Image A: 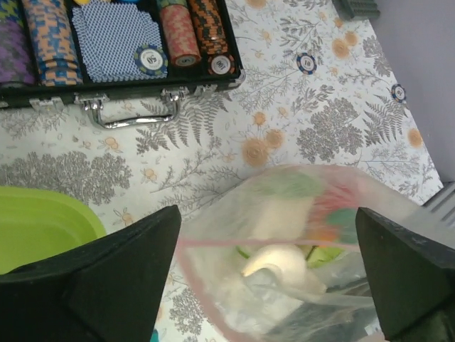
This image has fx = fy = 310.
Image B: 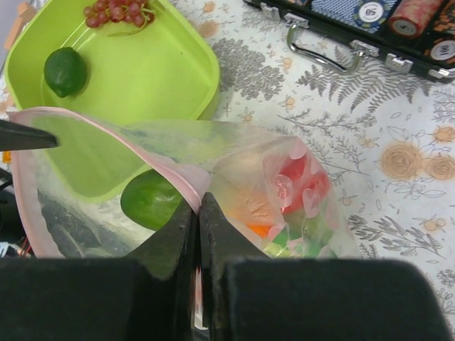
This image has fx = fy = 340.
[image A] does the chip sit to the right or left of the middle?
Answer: Left
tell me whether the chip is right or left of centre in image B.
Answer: Right
